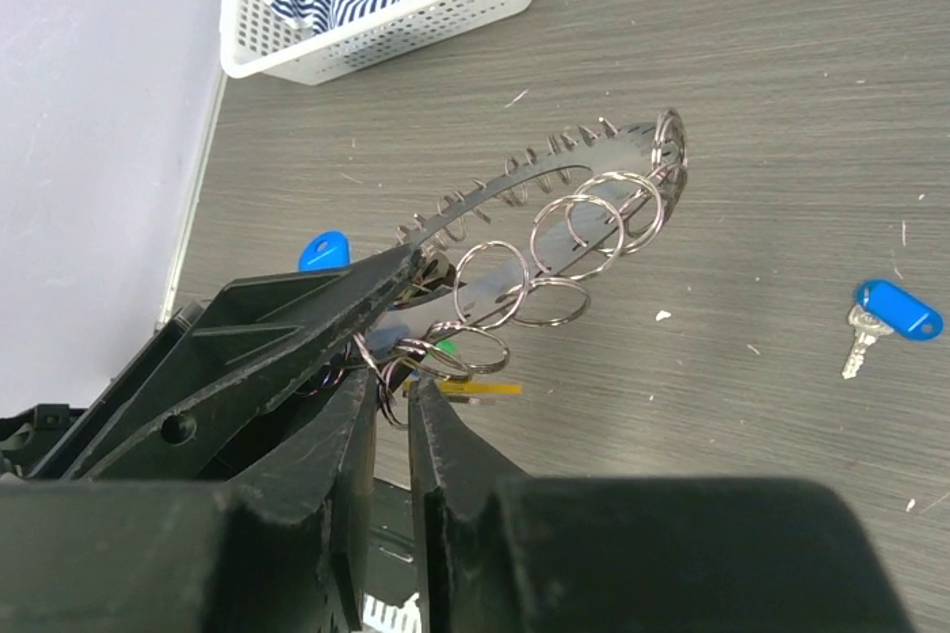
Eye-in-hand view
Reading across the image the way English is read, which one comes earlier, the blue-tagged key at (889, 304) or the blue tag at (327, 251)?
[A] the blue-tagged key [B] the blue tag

[B] the blue tag

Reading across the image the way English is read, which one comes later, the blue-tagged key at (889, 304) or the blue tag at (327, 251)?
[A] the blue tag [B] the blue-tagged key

[B] the blue-tagged key

